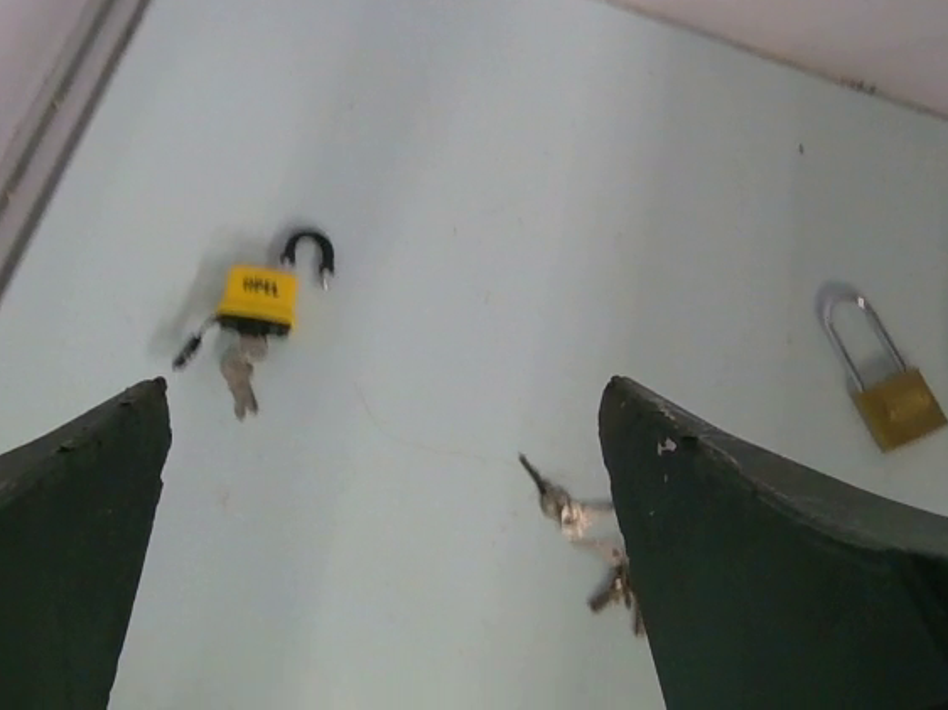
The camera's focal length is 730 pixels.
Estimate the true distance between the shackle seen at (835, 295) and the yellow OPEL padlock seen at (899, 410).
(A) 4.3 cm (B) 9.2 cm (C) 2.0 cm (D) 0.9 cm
(B)
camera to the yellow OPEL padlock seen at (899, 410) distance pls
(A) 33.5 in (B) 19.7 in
(B)
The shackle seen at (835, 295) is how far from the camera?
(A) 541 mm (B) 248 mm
(A)
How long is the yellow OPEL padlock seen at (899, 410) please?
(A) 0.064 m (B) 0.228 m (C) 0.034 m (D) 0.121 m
(D)
